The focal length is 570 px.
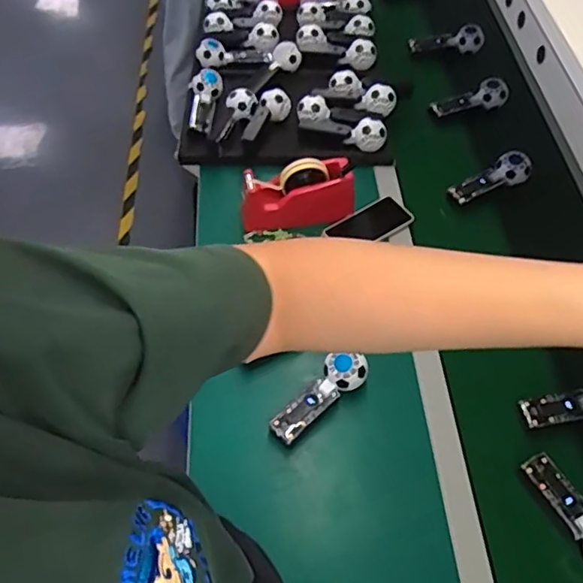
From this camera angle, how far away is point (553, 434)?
32.49 inches

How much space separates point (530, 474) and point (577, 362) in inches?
7.46

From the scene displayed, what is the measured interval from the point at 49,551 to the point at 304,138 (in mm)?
1043

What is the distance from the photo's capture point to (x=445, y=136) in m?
1.251

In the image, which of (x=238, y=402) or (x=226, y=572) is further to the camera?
(x=238, y=402)

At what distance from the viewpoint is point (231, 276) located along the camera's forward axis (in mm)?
305

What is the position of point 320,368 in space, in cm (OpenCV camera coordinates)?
(4.5, 11.9, 87.6)

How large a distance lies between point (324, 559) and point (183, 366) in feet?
1.898

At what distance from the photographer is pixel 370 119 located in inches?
44.80

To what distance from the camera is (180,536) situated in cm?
29.3

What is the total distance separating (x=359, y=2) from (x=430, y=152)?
48.6 centimetres

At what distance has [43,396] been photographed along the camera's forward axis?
0.220 m

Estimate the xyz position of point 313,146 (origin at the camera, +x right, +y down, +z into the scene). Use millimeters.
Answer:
(45, -296, 1157)

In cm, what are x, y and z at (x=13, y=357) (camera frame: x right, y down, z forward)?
(-10.1, 2.4, 20.6)

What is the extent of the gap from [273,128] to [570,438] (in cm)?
78.6

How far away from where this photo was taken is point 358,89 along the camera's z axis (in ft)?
3.980

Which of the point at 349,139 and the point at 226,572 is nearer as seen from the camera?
the point at 226,572

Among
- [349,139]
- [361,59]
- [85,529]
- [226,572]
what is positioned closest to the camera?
[85,529]

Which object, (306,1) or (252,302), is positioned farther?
(306,1)

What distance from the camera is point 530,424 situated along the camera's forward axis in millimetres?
835

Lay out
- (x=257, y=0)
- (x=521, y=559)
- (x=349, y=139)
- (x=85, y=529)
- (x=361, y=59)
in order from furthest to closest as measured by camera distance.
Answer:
(x=257, y=0), (x=361, y=59), (x=349, y=139), (x=521, y=559), (x=85, y=529)

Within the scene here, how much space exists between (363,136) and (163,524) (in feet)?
3.218

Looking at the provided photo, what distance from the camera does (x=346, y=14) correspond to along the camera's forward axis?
55.53 inches
